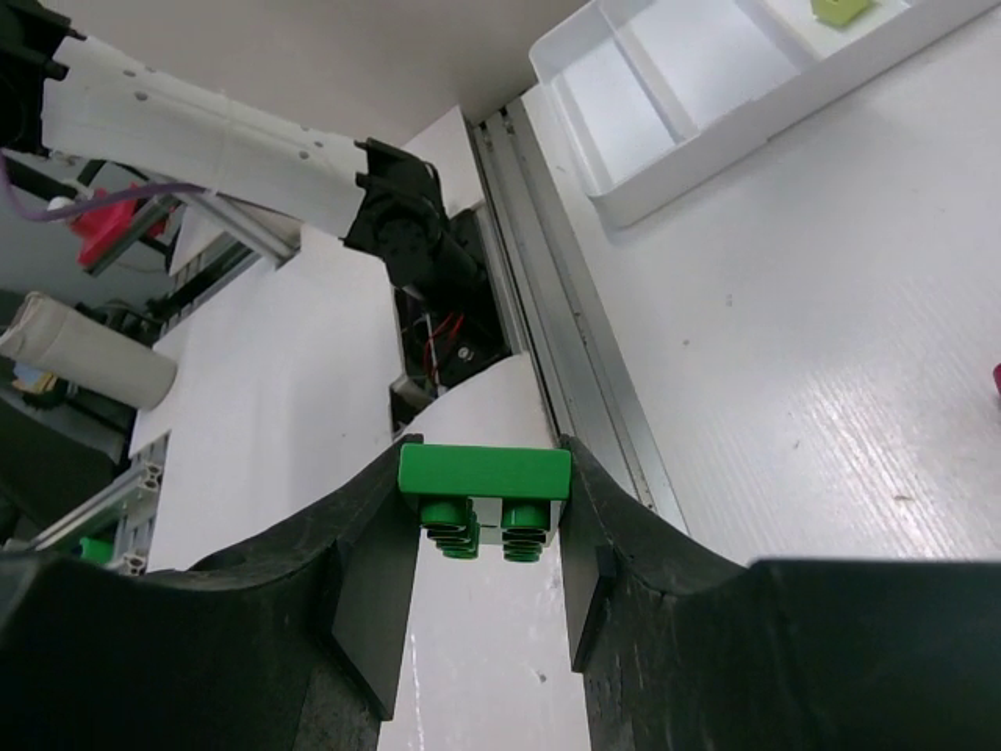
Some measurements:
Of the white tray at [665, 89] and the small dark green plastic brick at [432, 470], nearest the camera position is the small dark green plastic brick.
